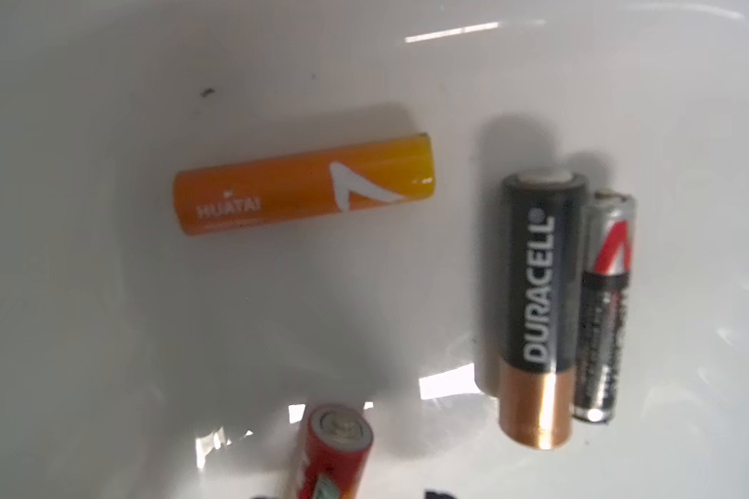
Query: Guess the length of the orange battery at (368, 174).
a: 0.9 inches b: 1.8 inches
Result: b: 1.8 inches
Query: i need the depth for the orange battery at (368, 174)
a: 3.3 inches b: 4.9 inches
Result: a: 3.3 inches
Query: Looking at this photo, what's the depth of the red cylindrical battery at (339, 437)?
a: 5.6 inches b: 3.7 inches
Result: b: 3.7 inches
